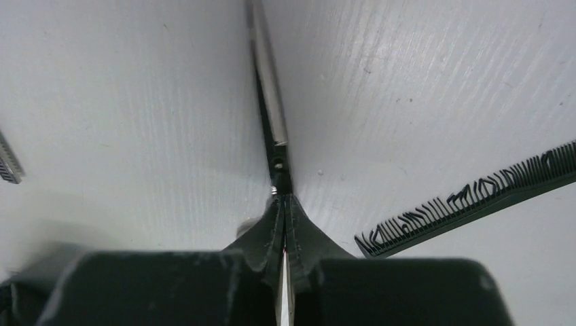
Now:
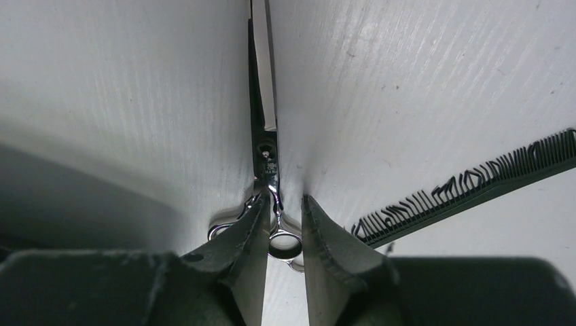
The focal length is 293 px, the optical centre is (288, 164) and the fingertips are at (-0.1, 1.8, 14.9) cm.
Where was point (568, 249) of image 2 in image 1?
out of view
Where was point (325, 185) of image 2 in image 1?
[344, 191]
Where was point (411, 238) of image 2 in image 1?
[427, 244]
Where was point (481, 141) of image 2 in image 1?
[493, 150]
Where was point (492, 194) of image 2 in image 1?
[507, 202]
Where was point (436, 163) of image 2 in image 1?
[450, 171]
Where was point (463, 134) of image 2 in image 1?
[476, 143]
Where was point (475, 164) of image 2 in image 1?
[489, 172]
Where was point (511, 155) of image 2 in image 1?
[525, 163]
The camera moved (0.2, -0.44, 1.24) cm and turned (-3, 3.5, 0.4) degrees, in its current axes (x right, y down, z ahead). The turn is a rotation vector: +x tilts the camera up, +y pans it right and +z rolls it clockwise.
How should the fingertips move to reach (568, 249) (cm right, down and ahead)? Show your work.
Match in image 1: out of view, so can't triangulate
Depth by eye ≈ 18.6 cm
Right of the camera ≈ 18.0 cm
Down from the camera ≈ 5.5 cm
From the fingertips = (right, down, depth) − fingertips = (18.0, 5.5, 18.6) − (-0.1, 1.8, 14.9) = (18.1, 3.7, 3.7) cm
Would closing now pinch that exact spot? no
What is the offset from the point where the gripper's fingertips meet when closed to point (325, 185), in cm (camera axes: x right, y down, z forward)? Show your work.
Match in image 1: (344, 191)
Lens distortion: small
Without the rotation = (344, 191) rotated by (3, -3.5, -0.4) degrees = (326, 175)
Shift in y = 175 − 185 = -10 px
Pixels from centre = 175 − 164 = 11 px
Depth = (focal length × move down − pixels from centre × move ahead) ÷ shift = (293 × (-0.44) − 11 × 1.24) ÷ (-10) = (-128.92 − 13.64) ÷ (-10) = -142.56 ÷ (-10) = 14.3 cm
Right of the camera = (x − centre x) × depth ÷ focal length = (325 − 288) × 14.3 ÷ 293 = 1.8 cm
Down from the camera = (y − centre y) × depth ÷ focal length = (185 − 164) × 14.3 ÷ 293 = 1.0 cm
From the fingertips = (right, down, depth) − fingertips = (1.8, 1.0, 14.3) − (-0.1, 1.8, 14.9) = (1.9, -0.8, -0.6) cm
Would closing now pinch that exact spot? yes
